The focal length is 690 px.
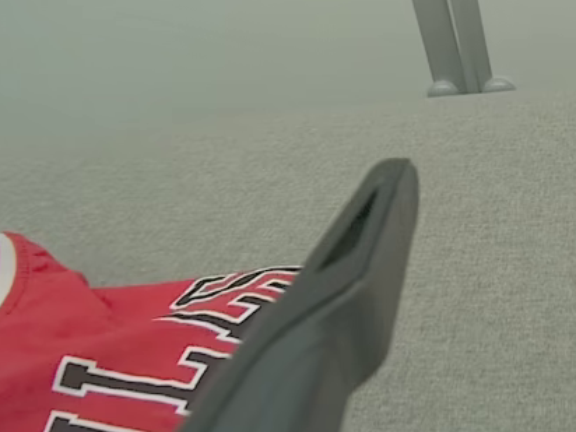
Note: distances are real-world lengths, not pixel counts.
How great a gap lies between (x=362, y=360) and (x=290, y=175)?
362 millimetres

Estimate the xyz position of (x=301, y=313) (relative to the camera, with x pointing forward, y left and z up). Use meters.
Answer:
(0.085, -0.002, -0.011)

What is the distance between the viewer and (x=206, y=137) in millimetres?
544

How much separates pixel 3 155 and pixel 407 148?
359 mm

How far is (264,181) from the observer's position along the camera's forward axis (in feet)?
1.487

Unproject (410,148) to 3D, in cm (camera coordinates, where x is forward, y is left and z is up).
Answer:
(42.9, -7.4, 3.9)

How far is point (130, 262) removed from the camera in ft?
1.394

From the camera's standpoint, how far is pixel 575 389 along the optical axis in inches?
9.85

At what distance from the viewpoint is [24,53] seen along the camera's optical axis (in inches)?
40.39

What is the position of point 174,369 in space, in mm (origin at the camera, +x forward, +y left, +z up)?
(295, 38, -57)

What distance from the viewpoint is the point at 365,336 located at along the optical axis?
0.293 ft

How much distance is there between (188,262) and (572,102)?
0.811ft

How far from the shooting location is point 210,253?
40.3 cm

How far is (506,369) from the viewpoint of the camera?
0.884 feet

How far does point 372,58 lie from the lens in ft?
2.706
